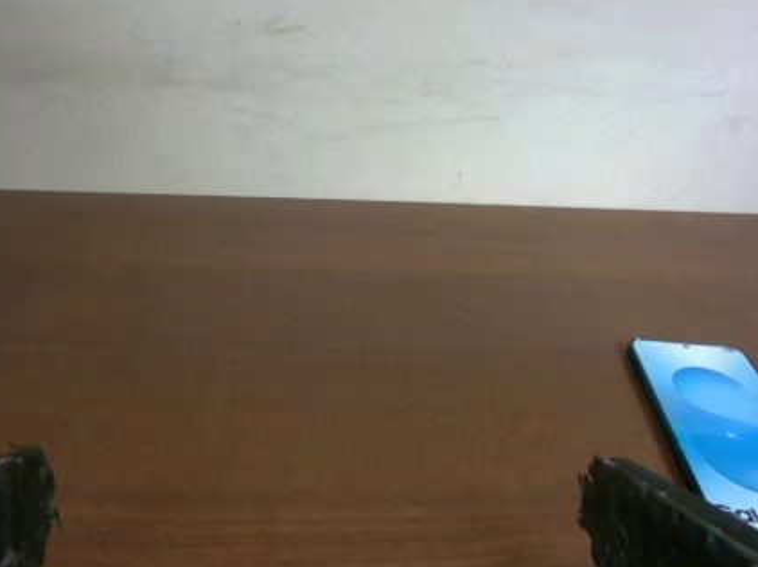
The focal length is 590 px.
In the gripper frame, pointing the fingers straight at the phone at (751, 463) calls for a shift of 23.2cm right and 15.8cm down.
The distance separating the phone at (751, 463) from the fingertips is 32.7cm.
